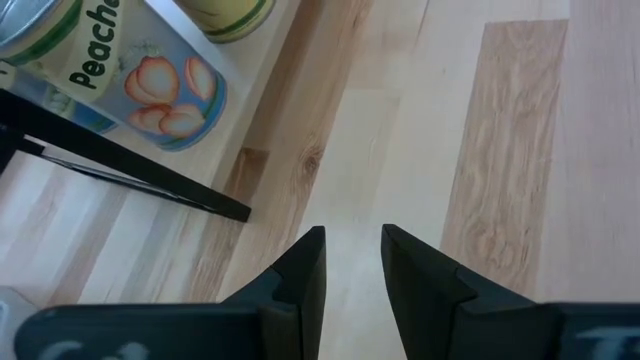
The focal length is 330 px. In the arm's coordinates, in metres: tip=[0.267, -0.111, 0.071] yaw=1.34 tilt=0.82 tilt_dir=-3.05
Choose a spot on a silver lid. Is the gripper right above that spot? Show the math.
Silver lid: at (18, 24)
Where the gripper would land: (390, 274)
Error right in the picture ≈ -0.118 m
Error up in the picture ≈ 0.082 m
Picture right, in the arm's axes = (cos(yaw), sin(yaw)) = (cos(1.34), sin(1.34)) = (0.229, 0.973)
Picture up, in the arm's axes = (-sin(yaw), cos(yaw)) = (-0.973, 0.229)
Move = error right × picture right + error up × picture up = -0.118 × (0.229, 0.973) + 0.082 × (-0.973, 0.229) = (-0.107, -0.096) m
New position = tip + move = (0.267, -0.111) + (-0.107, -0.096) = (0.160, -0.207) m
Distance to move = √((-0.107)² + (-0.096)²) = 0.144 m
Lined up (within 0.02 m)? 0.144 ≥ 0.02, so no
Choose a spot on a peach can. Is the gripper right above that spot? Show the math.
Peach can: at (101, 46)
Where the gripper would land: (390, 274)
Error right in the picture ≈ -0.105 m
Error up in the picture ≈ 0.089 m
Picture right, in the arm's axes = (cos(yaw), sin(yaw)) = (cos(1.34), sin(1.34)) = (0.229, 0.973)
Picture up, in the arm's axes = (-sin(yaw), cos(yaw)) = (-0.973, 0.229)
Move = error right × picture right + error up × picture up = -0.105 × (0.229, 0.973) + 0.089 × (-0.973, 0.229) = (-0.111, -0.082) m
New position = tip + move = (0.267, -0.111) + (-0.111, -0.082) = (0.156, -0.193) m
Distance to move = √((-0.111)² + (-0.082)²) = 0.138 m
Lined up (within 0.02 m)? 0.138 ≥ 0.02, so no
